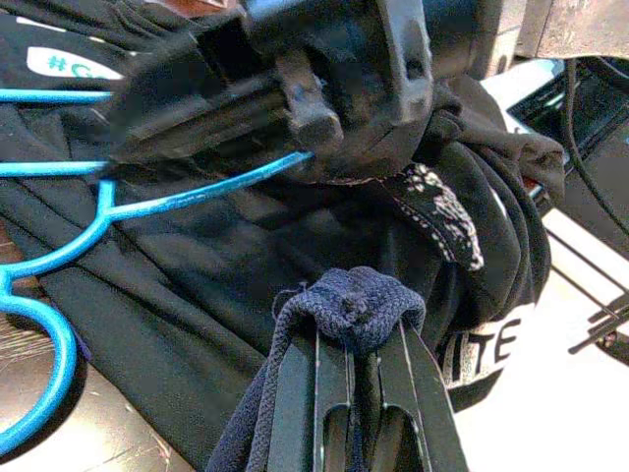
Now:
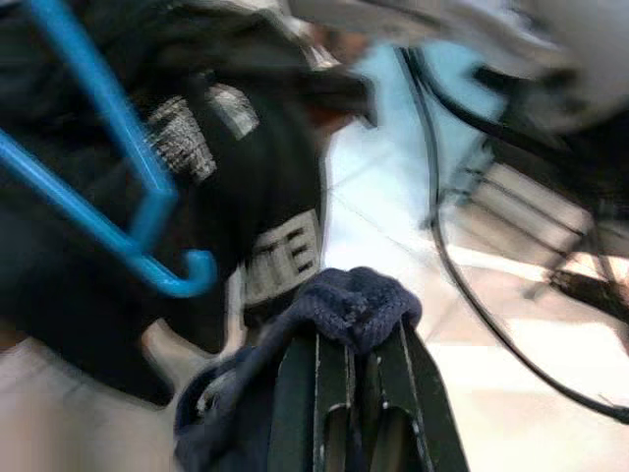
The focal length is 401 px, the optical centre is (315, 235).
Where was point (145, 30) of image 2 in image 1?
hidden
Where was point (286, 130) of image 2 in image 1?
[527, 209]
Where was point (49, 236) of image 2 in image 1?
hidden
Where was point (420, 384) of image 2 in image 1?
on the gripper
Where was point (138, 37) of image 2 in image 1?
hidden
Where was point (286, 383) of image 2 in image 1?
on the gripper
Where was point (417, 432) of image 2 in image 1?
on the gripper
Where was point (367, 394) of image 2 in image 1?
on the gripper
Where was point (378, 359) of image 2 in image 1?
on the gripper
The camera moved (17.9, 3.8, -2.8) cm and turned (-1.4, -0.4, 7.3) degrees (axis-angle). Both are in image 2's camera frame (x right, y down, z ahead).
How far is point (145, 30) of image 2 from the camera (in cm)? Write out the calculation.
In image 1: hidden, so can't triangulate
Estimated depth ~ 29.7 cm
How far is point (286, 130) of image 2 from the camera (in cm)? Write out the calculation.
In image 1: (527, 209)
Lens distortion: small
With the camera's turn undone = (527, 209) rotated by (1.4, 0.4, -7.3) degrees = (525, 172)
Shift in x = 525 - 286 = 239 px
Pixels from centre = 525 - 315 = 210 px
Depth = (focal length * move right - pixels from centre * move ahead) / shift = (401 * 17.9 - 210 * (-2.8)) / 239 = (7177.9 - (-588)) / 239 = 7765.9 / 239 = 32.5 cm
